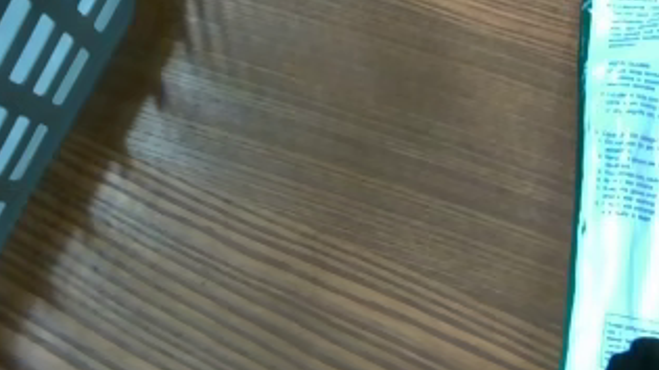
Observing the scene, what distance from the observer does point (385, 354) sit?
12.39 inches

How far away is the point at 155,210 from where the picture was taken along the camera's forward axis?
0.326m

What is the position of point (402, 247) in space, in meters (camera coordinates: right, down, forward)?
(0.033, 0.028, 0.320)

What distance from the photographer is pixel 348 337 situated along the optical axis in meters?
0.316

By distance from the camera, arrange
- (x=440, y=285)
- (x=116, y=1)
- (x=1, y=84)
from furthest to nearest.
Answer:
(x=440, y=285) > (x=116, y=1) > (x=1, y=84)

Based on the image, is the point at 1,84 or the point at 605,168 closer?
the point at 1,84

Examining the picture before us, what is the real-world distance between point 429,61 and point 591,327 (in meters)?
0.139

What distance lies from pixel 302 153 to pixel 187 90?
66 millimetres

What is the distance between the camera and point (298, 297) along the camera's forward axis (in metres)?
0.319

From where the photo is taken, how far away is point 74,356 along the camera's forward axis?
0.319 meters

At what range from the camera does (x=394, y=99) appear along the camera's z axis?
1.077ft

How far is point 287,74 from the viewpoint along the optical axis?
331 mm

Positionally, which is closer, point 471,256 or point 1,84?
point 1,84

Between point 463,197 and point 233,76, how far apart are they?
12.5cm

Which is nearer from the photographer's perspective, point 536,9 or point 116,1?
point 116,1

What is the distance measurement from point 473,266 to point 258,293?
0.100 metres

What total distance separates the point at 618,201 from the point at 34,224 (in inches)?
10.64

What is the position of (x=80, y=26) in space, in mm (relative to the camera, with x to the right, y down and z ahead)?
(-99, -63, 262)

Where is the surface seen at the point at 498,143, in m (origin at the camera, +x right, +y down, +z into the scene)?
(0.079, -0.020, 0.324)

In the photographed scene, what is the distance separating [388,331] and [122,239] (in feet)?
0.434

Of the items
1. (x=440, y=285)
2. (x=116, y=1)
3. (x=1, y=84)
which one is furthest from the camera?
(x=440, y=285)

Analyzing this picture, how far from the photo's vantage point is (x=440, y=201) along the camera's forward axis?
1.056 feet

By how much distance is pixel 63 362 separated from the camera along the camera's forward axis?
320 millimetres
